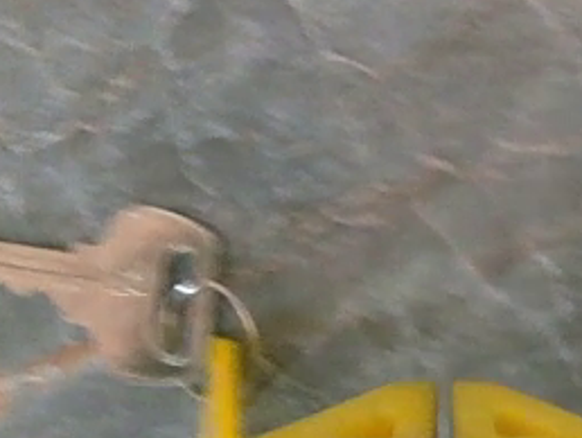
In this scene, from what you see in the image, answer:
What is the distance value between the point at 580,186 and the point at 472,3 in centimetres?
2.6

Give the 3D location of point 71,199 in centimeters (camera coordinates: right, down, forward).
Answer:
(-3.3, -0.3, 14.3)

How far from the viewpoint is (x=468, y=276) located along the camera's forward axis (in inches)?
4.46

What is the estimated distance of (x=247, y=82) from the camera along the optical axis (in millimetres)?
124

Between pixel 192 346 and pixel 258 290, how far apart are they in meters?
0.014

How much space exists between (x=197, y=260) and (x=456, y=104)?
0.045 metres

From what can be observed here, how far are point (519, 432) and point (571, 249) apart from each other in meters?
0.032

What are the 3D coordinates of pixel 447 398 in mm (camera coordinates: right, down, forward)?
(20, 22, 112)

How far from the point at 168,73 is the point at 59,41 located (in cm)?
2.0

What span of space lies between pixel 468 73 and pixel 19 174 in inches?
2.96

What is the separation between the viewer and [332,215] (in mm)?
121

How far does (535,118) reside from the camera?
105 millimetres

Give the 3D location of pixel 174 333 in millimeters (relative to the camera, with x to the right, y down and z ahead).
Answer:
(-16, 16, 137)

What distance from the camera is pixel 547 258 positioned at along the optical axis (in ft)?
0.354

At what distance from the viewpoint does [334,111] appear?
118 mm

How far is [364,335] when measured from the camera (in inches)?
4.81

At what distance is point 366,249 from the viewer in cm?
12.0

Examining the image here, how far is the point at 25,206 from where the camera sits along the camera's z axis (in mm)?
147
